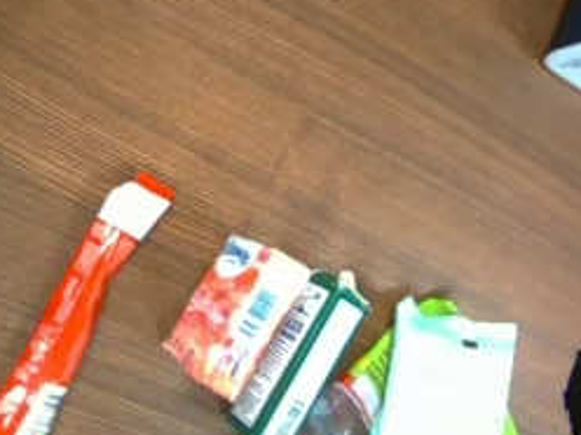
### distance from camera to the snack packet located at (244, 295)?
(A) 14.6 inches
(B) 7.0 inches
A

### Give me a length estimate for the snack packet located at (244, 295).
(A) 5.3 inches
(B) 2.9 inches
B

